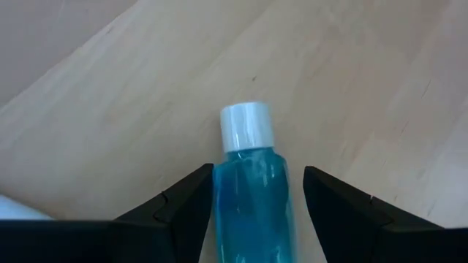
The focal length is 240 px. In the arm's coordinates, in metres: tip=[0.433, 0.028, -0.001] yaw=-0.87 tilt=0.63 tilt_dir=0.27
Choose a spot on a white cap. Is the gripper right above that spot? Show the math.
White cap: pixel (246, 126)
Going straight down, the gripper lands at: (258, 175)
Offset right in the image ≈ -0.011 m
Offset up in the image ≈ 0.020 m
Image right, in the arm's axes = (cos(yaw), sin(yaw)) = (cos(-0.87), sin(-0.87)) = (0.645, -0.764)
Image up, in the arm's axes = (-sin(yaw), cos(yaw)) = (0.764, 0.645)
Move = offset right * image right + offset up * image up = -0.011 * (0.645, -0.764) + 0.020 * (0.764, 0.645) = (0.008, 0.021) m
Goal = tip + move = (0.433, 0.028) + (0.008, 0.021) = (0.441, 0.049) m
Distance to move = sqrt(0.008^2 + 0.021^2) = 0.022 m
Lined up (within 0.02 m)? 0.022 >= 0.02, so no
